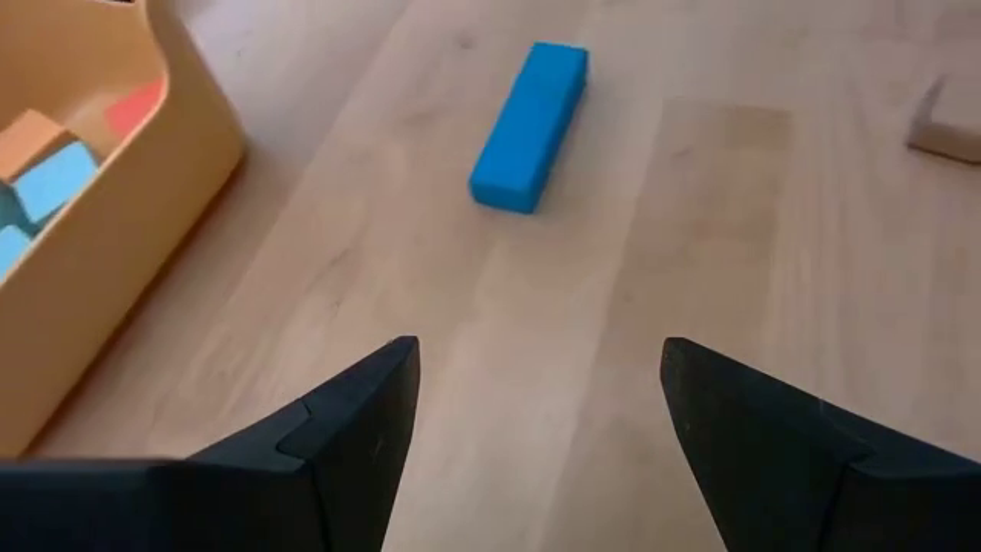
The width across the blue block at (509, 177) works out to 2.5 cm.
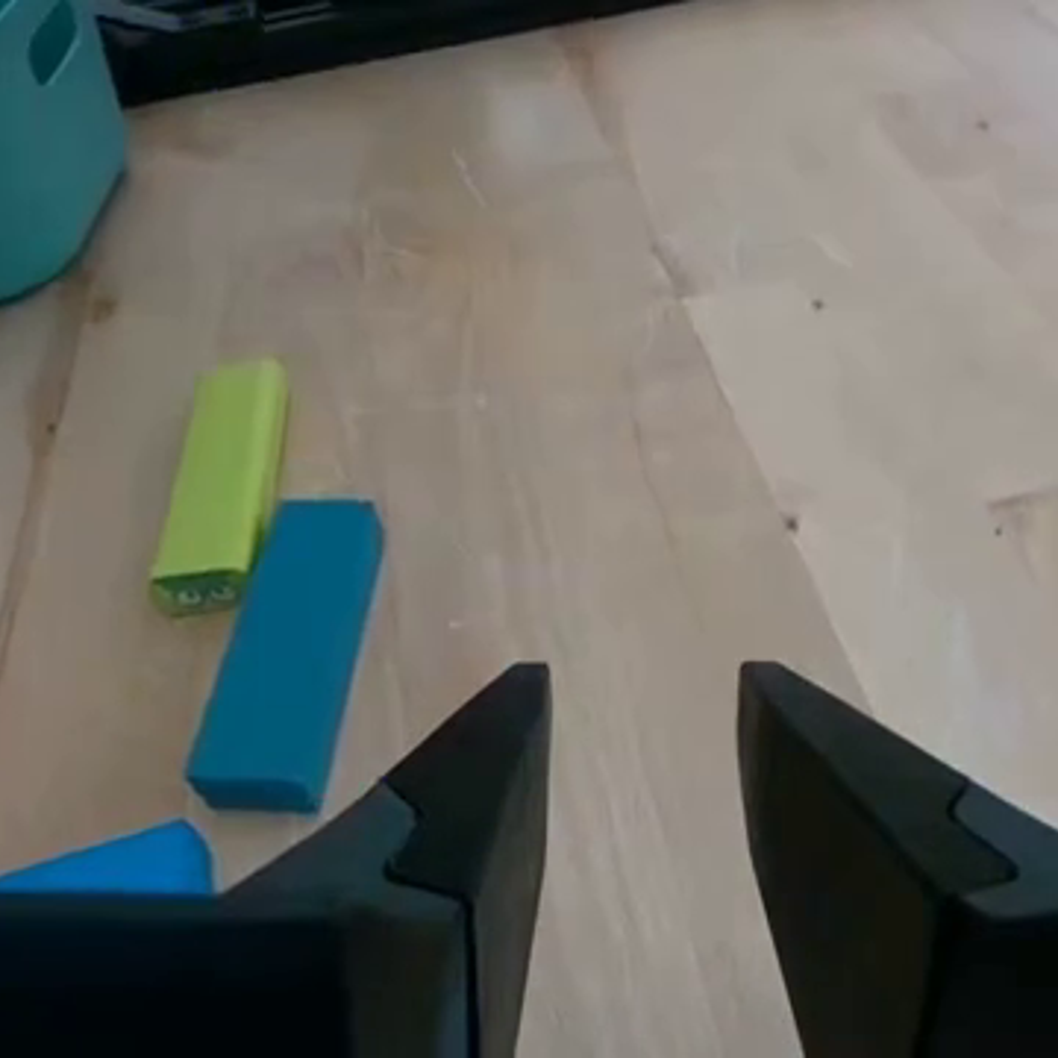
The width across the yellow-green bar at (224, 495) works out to 2.6 cm.
